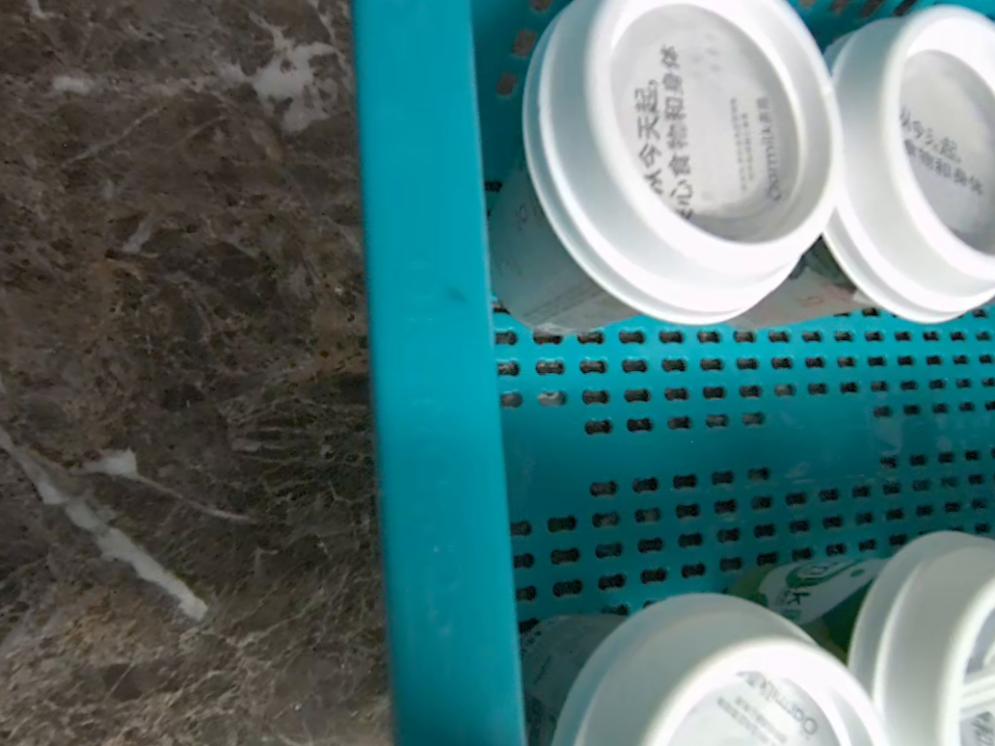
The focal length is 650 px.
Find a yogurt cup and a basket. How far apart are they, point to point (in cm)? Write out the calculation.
Yogurt cup: at (665, 199), depth ~ 12.8 cm
Basket: at (621, 464), depth ~ 20.7 cm
Gap across the image ~ 5.3 cm
Depth gap = 20.7 - 12.8 = 7.9 cm
Distance = sqrt(gap across the image**2 + depth gap**2) = sqrt(5.3**2 + 7.9**2) = 9.5 cm
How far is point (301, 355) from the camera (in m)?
0.180
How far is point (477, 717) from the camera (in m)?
0.078
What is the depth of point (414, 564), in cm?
8.0
